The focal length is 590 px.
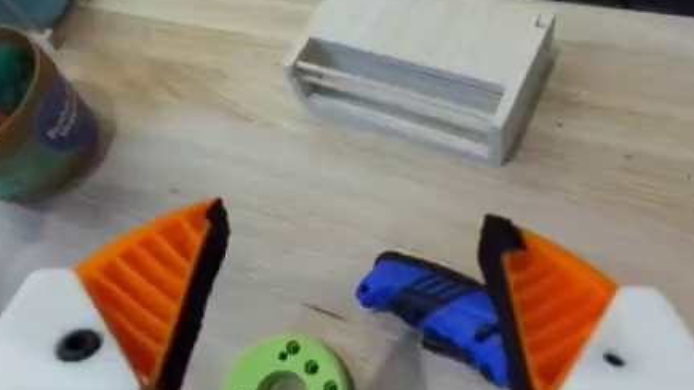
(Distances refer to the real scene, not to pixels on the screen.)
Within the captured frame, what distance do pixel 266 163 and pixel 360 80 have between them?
0.347ft

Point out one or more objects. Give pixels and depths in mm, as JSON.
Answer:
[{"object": "screwdriver", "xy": [438, 310], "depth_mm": 369}]

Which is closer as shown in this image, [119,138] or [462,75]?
[462,75]

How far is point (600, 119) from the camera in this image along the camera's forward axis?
1.457 feet

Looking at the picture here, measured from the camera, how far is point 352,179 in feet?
1.53

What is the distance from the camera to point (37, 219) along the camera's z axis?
52.0cm

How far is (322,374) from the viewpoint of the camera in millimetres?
385

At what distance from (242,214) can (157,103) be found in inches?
6.27

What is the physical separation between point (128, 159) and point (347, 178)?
20.8cm

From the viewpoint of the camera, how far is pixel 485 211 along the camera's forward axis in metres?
0.43

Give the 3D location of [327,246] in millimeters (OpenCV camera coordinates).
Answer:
(-15, 40, 447)

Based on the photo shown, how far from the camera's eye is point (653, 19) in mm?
472

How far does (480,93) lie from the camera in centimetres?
43.0

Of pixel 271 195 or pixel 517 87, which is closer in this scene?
pixel 517 87

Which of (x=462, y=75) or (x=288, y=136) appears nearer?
(x=462, y=75)

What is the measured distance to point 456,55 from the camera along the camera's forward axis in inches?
17.01

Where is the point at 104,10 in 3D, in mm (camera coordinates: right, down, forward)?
(-263, -201, 630)

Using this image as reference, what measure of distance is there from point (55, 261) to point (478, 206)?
0.35m
